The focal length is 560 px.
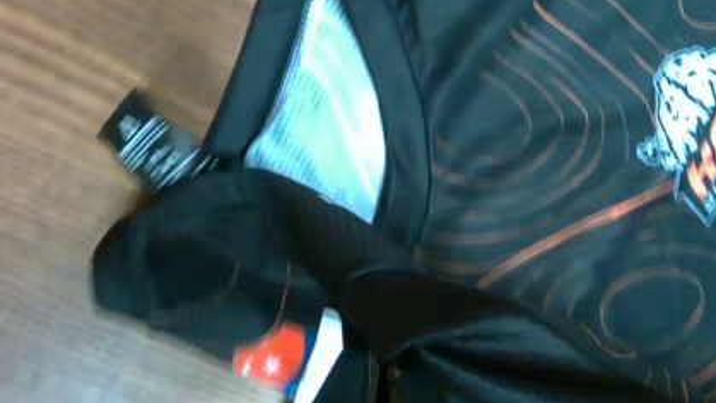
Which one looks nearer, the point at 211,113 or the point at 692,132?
the point at 211,113

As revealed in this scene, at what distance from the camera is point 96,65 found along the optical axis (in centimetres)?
19.0

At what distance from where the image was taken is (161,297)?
19.4cm

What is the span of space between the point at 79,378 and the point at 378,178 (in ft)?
0.42

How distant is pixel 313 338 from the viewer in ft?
0.67

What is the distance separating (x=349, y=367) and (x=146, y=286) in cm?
13.4

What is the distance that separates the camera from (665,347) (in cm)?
24.0

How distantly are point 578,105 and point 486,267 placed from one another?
0.247 feet

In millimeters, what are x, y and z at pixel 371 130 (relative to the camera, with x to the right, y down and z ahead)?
(5, -27, 207)

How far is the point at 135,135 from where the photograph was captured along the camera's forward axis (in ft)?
0.63

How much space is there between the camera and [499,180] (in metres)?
0.22

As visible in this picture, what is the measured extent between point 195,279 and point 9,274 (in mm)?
63

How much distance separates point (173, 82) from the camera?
195 millimetres

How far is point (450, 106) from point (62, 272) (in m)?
0.15

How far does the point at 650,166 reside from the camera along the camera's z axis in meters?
0.23

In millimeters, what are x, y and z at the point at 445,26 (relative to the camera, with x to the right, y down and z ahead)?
(33, -66, 206)

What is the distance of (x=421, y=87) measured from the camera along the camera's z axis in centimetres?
20.8

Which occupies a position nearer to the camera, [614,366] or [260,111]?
[260,111]

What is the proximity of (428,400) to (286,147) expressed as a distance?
144 millimetres

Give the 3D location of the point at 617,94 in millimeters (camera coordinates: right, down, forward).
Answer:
(107, -44, 220)

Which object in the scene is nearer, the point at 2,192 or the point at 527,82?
the point at 2,192
